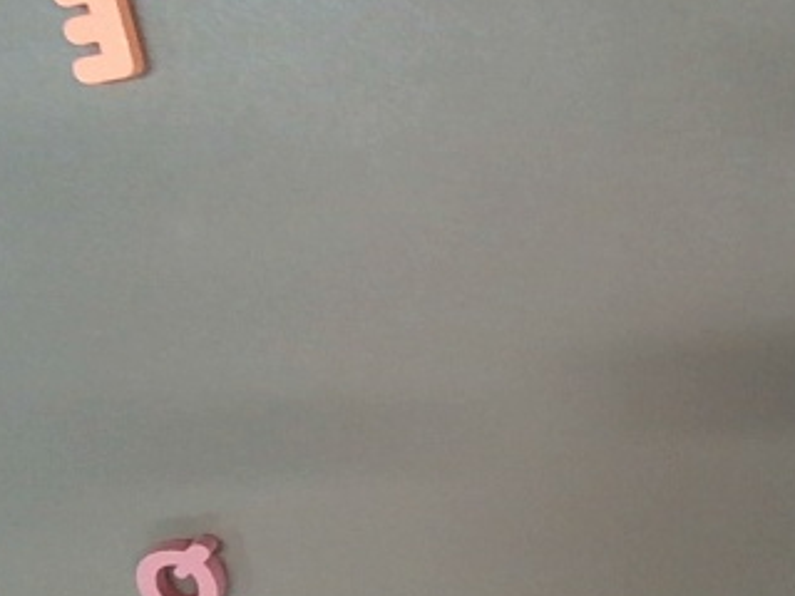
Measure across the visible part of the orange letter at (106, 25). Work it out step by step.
Physical size ≈ 2.2 cm
Opposite edges: (65, 36), (133, 18)
Apparent size = √((133 - 65)² + (36 - 18)²) = 70 px
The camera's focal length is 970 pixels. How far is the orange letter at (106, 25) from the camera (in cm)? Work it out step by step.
Depth = focal length · physical size / apparent size = 970 · 2.2 / 70 = 30.5 cm
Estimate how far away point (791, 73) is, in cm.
28.2
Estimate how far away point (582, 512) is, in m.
0.339
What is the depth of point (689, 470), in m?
0.328
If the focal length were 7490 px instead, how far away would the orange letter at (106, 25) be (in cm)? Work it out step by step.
Depth = focal length · physical size / apparent size = 7490 · 2.2 / 70 = 235.4 cm
